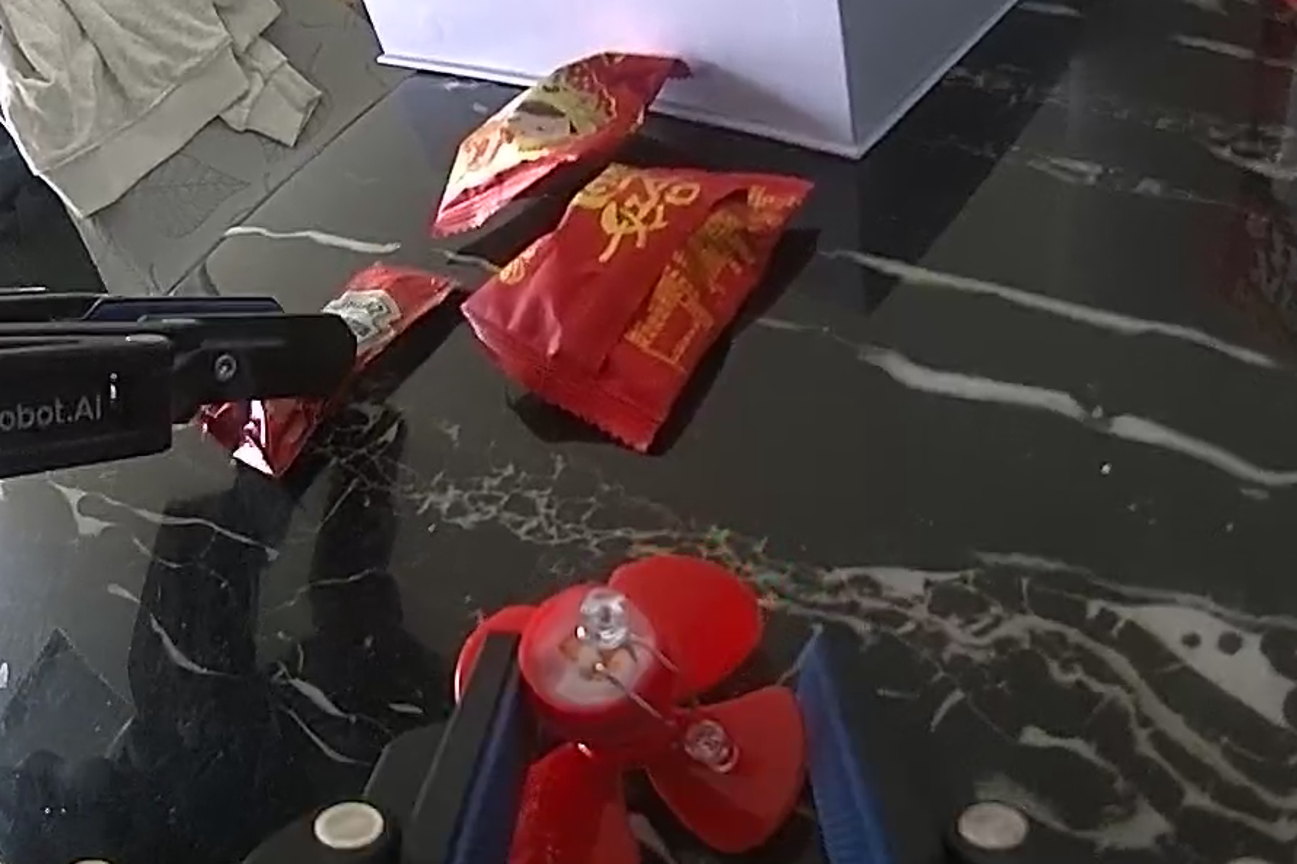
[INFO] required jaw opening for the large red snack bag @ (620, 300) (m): 0.041
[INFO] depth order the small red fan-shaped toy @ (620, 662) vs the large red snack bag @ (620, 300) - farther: large red snack bag
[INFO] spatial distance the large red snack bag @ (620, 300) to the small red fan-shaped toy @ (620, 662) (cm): 9.3
